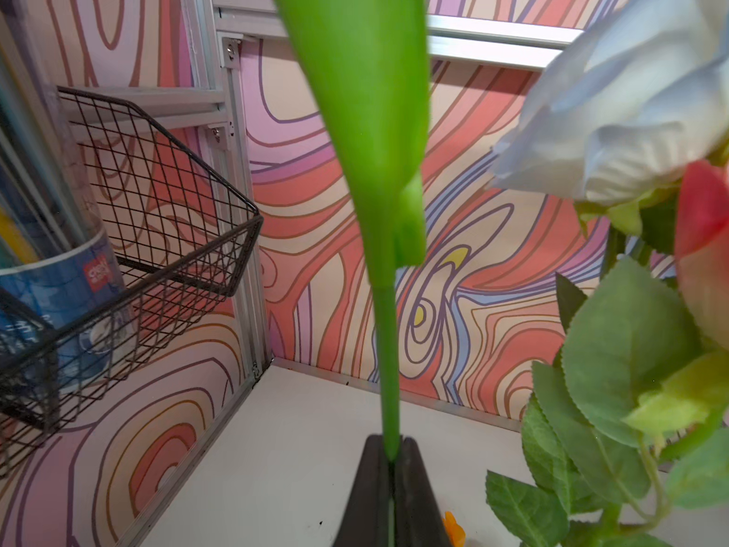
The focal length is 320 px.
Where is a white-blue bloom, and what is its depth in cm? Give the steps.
Position in the image: (630, 108)
Edges: (577, 38), (713, 147)
Span in the image = √((713 − 577)² + (147 − 38)²) = 174 px
Physical span ≈ 4.2 cm
Distance = focal length × physical span / span in the image = 320 × 4.2 / 174 = 7.7 cm
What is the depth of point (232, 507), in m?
0.361
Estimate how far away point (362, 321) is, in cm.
50.5
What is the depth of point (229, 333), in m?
0.500
